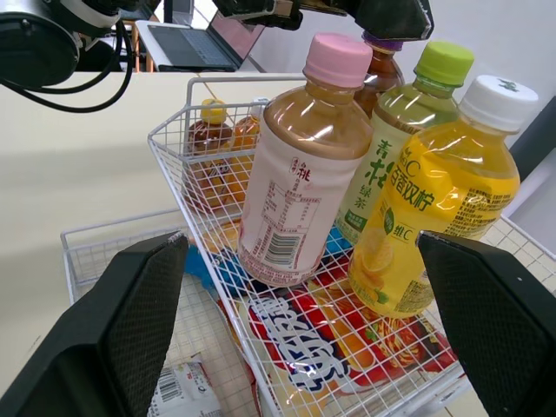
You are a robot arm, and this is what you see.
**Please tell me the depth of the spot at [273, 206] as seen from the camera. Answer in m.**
Approximately 0.201 m

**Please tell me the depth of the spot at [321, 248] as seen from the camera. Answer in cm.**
Approximately 23.1 cm

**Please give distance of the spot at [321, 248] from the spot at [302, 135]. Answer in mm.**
Approximately 87 mm

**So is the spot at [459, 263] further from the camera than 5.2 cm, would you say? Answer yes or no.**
Yes

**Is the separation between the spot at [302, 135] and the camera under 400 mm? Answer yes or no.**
Yes

